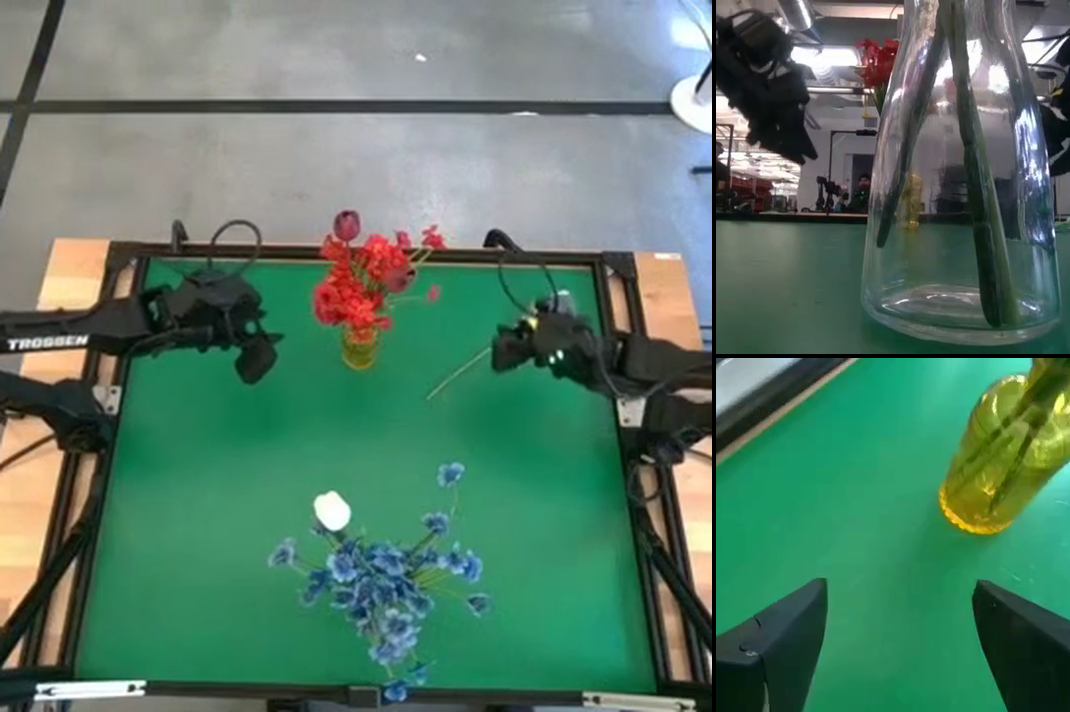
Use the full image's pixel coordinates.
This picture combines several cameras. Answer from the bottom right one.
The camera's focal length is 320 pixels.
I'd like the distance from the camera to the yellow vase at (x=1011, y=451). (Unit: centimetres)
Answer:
Looks like 18.5 cm.
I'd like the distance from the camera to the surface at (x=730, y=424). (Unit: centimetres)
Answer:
Looks like 27.0 cm.
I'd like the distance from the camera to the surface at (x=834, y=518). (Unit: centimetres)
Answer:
Looks like 25.3 cm.
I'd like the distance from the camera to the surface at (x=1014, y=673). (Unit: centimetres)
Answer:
Looks like 7.9 cm.
